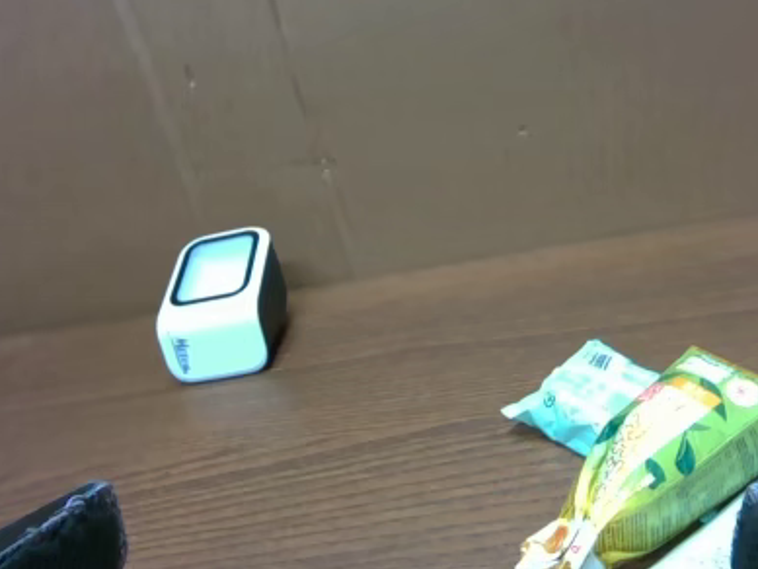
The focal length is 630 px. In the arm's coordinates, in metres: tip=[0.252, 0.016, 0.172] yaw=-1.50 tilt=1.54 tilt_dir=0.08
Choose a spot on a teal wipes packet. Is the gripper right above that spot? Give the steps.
Teal wipes packet: at (597, 382)
Spot straight below the gripper: below the image
Error right in the image ~ 0.067 m
Error up in the image ~ 0.244 m
Image right, in the arm's axes = (cos(yaw), sin(yaw)) = (cos(-1.50), sin(-1.50)) = (0.071, -0.997)
Image up, in the arm's axes = (-sin(yaw), cos(yaw)) = (0.997, 0.071)
Move = error right * image right + error up * image up = 0.067 * (0.071, -0.997) + 0.244 * (0.997, 0.071) = (0.248, -0.049) m
New position = tip + move = (0.252, 0.016) + (0.248, -0.049) = (0.500, -0.033) m
Length of the move = sqrt(0.248**2 + (-0.049)**2) = 0.253 m
Lined up (within 0.02 m)? 0.253 >= 0.02, so no
